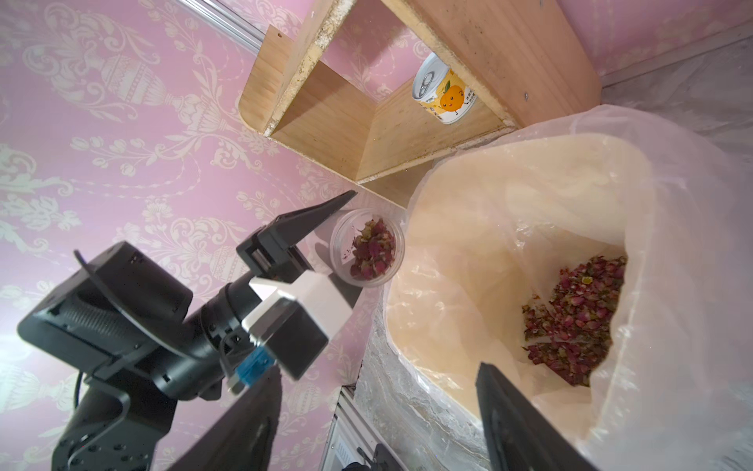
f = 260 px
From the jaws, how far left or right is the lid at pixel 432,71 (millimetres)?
right 73 mm

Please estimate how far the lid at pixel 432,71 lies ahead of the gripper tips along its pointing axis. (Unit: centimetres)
approx. 35.1 cm

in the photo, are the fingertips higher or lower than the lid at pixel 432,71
lower

